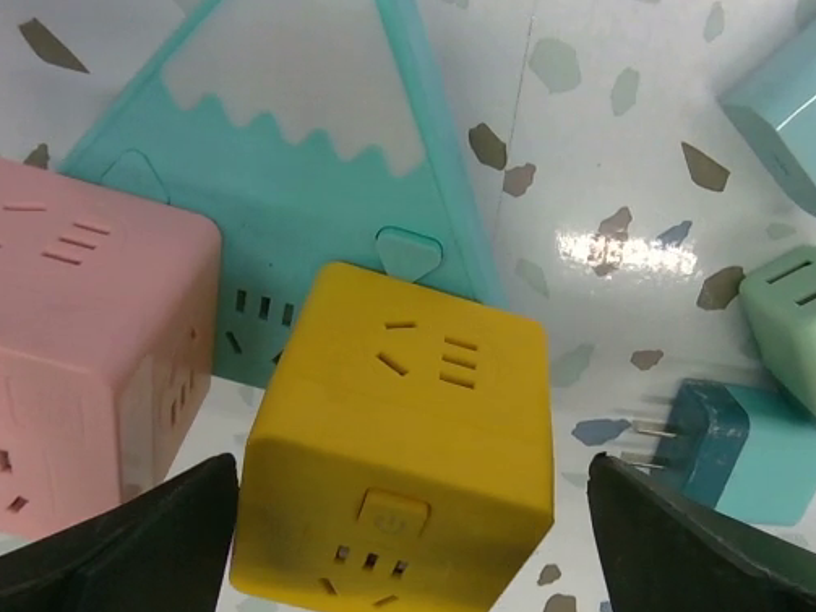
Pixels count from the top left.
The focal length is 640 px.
The pink cube at pixel x=41, y=354 is to the right of the end effector, true? (Y/N)
N.
Which way is the yellow cube at pixel x=398, y=452 from the fingertips, left or right, and how far in inches?
Around 0.1 inches left.
What direction, left or right, puts the gripper in line with the dark teal plug at pixel x=738, y=452?
Right, no doubt.
Report the depth value at the dark teal plug at pixel x=738, y=452. Measure in inches.
It's about 7.6 inches away.
